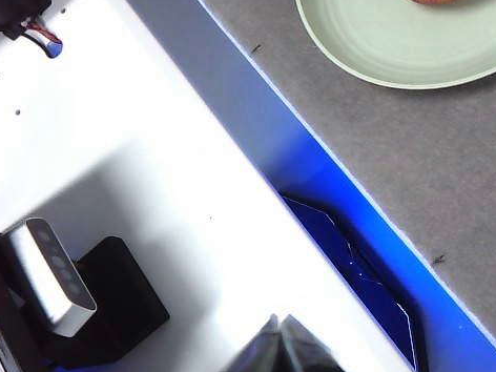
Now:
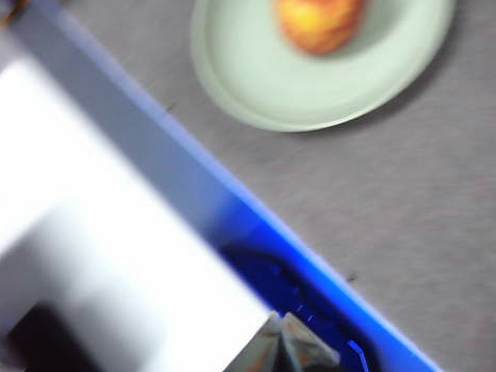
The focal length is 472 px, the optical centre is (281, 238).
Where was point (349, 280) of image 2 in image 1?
[434, 262]
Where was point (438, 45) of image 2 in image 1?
out of view
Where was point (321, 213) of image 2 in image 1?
[411, 185]
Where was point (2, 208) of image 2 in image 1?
[76, 137]
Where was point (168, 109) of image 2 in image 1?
[253, 51]
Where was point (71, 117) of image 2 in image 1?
[153, 47]
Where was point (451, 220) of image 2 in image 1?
out of view
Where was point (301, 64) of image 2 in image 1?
[411, 12]
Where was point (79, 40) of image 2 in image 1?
out of view
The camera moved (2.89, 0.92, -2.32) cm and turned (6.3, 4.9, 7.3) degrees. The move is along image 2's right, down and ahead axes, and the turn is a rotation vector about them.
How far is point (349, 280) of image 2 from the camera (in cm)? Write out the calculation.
Match in image 1: (434, 262)
Lens distortion: small
With the camera's turn undone = (434, 262) rotated by (-6.3, -4.9, -7.3) degrees = (397, 296)
Shift in x = 397 - 349 = 48 px
Pixels from centre = 397 - 281 = 116 px
Depth = (focal length · move right - pixels from centre · move ahead) / shift = (472 · 2.89 - 116 · (-2.32)) / 48 = (1364.08 - (-269.12)) / 48 = 1633.2 / 48 = 34.0 cm
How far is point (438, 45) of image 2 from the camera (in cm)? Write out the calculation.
Match in image 1: out of view, so can't triangulate
Depth ≈ 37.0 cm
